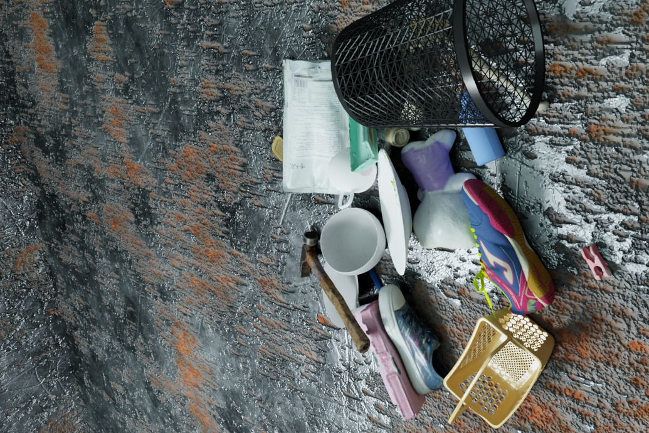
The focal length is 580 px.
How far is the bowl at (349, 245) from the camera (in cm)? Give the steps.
Edge pixels: (352, 207), (352, 275)
Actual span ≈ 13.6 cm
Span in pixels = 275 - 207 = 68 px
Depth = focal length · actual span / span in pixels = 580 · 13.6 / 68 = 116.0 cm
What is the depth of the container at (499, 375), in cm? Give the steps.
Edge pixels: (512, 313), (449, 423)
Actual span ≈ 21.6 cm
Span in pixels = √((512 - 449)² + (423 - 313)²) = 127 px
Depth = focal length · actual span / span in pixels = 580 · 21.6 / 127 = 98.6 cm
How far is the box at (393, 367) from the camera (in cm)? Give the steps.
Edge pixels: (361, 306), (415, 416)
Actual span ≈ 25.4 cm
Span in pixels = √((415 - 361)² + (416 - 306)²) = 123 px
Depth = focal length · actual span / span in pixels = 580 · 25.4 / 123 = 119.8 cm
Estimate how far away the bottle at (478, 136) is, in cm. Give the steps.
Edge pixels: (461, 91), (492, 161)
Actual span ≈ 12.5 cm
Span in pixels = √((492 - 461)² + (161 - 91)²) = 77 px
Depth = focal length · actual span / span in pixels = 580 · 12.5 / 77 = 94.2 cm
